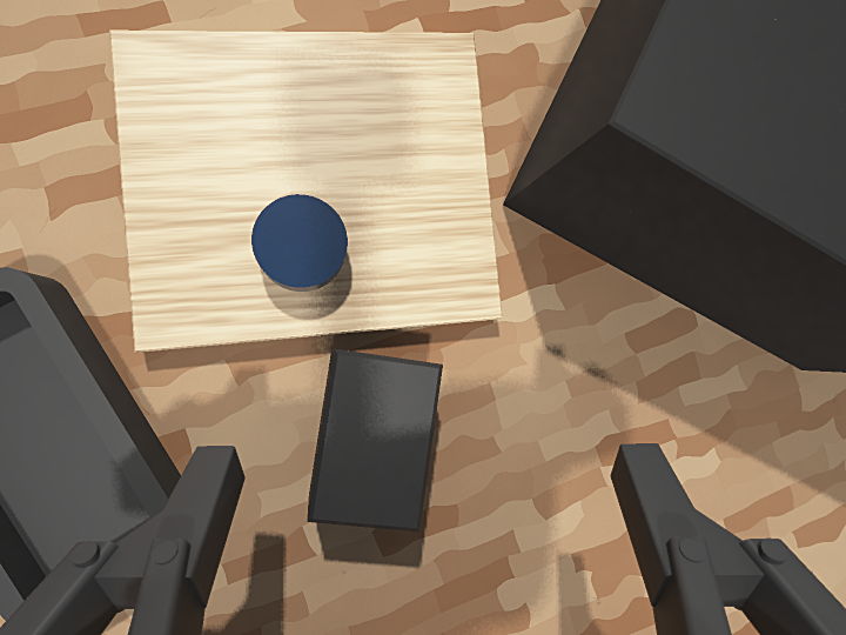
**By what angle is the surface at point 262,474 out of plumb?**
90°

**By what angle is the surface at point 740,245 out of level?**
90°

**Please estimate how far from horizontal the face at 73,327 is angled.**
90°

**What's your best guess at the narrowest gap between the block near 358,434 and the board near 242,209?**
0.4 cm

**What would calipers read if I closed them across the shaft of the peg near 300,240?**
2.7 cm

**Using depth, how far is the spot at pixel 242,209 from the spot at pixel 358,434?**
7.8 cm

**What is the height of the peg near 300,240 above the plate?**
1.3 cm

